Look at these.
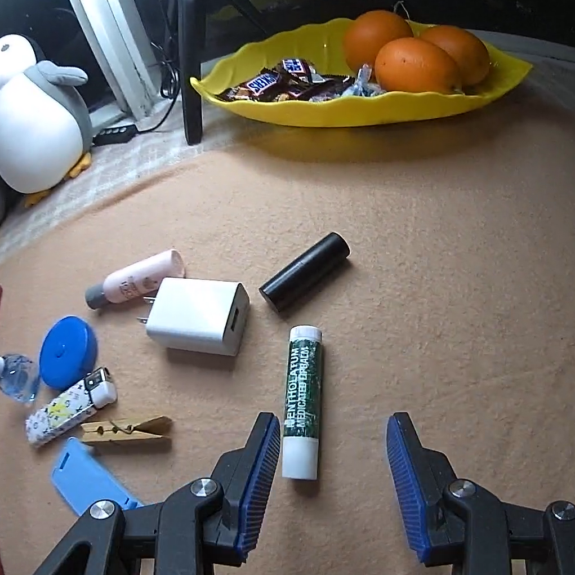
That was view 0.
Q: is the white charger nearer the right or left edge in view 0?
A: left
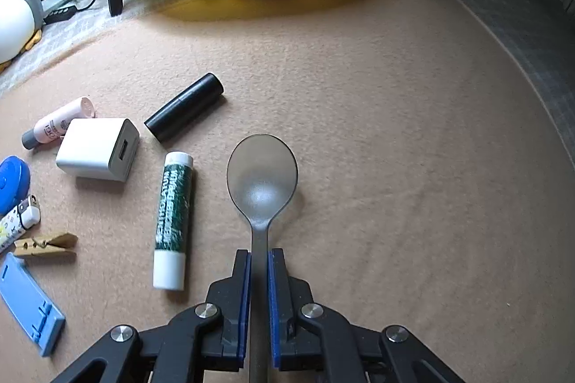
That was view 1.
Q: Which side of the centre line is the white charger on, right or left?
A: left
